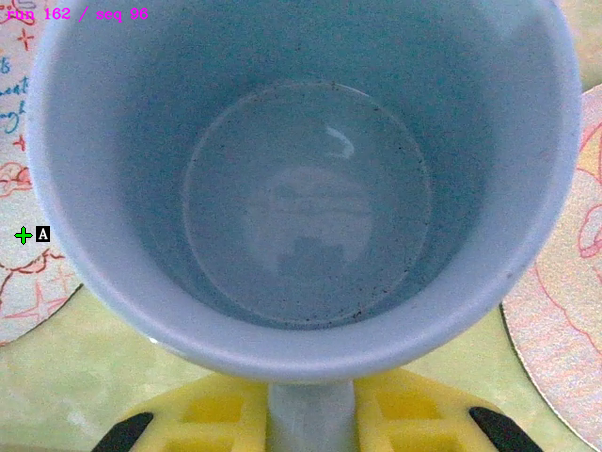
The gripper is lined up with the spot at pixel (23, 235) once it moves 11.7 cm to the left and 0.6 cm up.
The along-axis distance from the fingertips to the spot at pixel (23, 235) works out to 6.4 cm.
